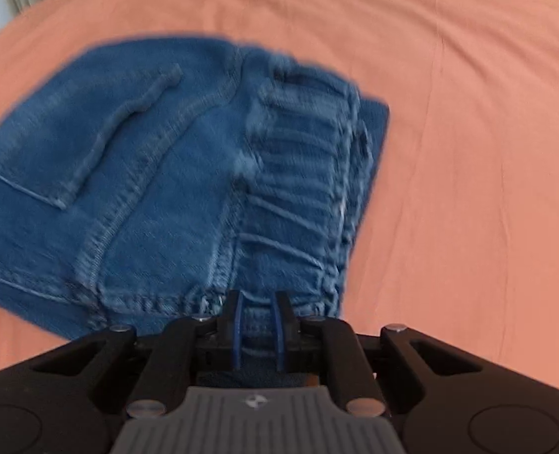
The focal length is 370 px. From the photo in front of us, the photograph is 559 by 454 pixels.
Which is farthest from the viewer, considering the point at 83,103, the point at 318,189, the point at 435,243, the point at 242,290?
the point at 83,103

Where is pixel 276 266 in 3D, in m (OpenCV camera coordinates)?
(-0.001, 0.018, 0.164)

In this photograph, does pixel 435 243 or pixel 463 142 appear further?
pixel 463 142

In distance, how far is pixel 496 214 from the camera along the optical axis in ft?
0.705

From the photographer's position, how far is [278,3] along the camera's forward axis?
404mm

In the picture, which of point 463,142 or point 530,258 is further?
point 463,142

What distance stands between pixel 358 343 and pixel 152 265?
11.3cm

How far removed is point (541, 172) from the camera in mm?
228

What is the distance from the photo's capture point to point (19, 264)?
0.179 meters

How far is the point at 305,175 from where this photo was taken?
0.623ft

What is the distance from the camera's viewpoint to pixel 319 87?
22.0 cm

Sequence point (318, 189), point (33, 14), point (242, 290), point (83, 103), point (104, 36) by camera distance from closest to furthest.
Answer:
point (242, 290) → point (318, 189) → point (83, 103) → point (104, 36) → point (33, 14)

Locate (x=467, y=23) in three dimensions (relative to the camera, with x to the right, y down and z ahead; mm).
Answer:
(227, -238, 347)

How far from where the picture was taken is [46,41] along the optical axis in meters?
0.416

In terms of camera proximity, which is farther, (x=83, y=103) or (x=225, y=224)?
(x=83, y=103)

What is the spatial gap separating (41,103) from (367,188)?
29.0 cm

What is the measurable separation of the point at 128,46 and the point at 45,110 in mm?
99

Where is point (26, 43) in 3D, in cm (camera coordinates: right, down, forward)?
(-40.0, -29.1, 42.8)

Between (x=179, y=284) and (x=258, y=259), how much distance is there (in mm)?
38

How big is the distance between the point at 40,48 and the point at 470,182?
55.7 centimetres

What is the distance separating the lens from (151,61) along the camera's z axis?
269mm

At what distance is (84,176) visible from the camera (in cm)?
19.4

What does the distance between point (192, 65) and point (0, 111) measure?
0.885 feet
